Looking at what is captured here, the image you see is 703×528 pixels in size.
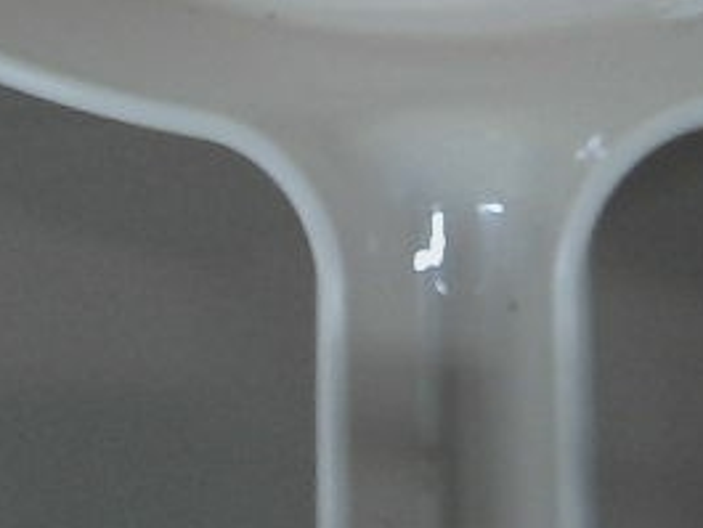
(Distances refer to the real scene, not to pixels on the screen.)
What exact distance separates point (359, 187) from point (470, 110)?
20 millimetres

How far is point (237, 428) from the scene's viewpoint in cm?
23.8

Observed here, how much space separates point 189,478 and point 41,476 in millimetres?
32

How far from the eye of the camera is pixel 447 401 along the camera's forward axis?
0.174 m

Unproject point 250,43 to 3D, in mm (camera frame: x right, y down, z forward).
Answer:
(-15, -34, 188)

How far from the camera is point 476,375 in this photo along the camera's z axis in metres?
0.178

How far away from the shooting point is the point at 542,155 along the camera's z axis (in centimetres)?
17.8

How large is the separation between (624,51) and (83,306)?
116 mm

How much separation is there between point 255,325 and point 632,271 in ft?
0.228

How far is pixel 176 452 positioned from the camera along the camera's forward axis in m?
0.242

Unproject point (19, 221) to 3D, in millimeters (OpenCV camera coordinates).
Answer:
(-64, -8, 238)

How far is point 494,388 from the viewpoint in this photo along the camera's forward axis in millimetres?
182

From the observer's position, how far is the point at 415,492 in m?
0.182

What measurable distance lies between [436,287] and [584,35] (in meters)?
0.047

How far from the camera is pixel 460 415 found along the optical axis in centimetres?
17.7

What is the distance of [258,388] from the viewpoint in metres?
0.235

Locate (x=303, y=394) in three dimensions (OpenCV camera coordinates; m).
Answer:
(-0.009, 0.024, 0.233)
